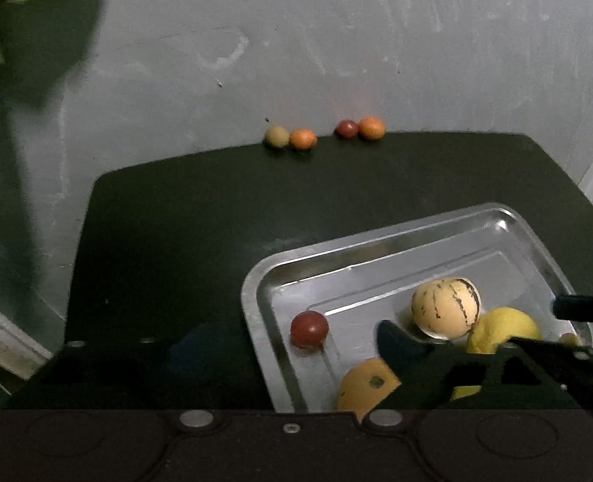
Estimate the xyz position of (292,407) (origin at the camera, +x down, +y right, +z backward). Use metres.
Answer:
(0.097, -0.002, -0.172)

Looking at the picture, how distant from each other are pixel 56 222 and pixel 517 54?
70.3 centimetres

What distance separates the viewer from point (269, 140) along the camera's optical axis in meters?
0.344

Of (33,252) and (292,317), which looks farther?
(33,252)

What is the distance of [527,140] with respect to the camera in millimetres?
447

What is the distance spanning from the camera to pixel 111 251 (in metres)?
0.254

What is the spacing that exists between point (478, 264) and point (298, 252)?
168 millimetres

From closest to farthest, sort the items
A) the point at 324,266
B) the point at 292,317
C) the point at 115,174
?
the point at 292,317, the point at 324,266, the point at 115,174

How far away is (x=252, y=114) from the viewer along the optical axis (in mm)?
338

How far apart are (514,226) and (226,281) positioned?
0.972 ft

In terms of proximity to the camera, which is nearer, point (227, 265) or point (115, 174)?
point (227, 265)

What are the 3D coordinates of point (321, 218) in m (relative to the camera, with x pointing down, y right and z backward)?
(-0.020, 0.023, -0.291)

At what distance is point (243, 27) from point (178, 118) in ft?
0.390

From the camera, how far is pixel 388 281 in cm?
24.9

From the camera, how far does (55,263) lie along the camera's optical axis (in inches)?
15.99

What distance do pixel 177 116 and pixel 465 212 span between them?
0.312 metres

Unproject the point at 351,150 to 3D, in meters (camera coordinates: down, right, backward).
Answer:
(-0.105, 0.064, -0.363)

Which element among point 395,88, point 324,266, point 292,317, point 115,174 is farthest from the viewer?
point 395,88

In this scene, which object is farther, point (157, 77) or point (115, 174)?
point (115, 174)

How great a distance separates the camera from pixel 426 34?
30.0 centimetres

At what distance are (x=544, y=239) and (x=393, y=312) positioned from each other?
0.229 meters

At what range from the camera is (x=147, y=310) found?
8.75 inches

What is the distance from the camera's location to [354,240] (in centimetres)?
25.5
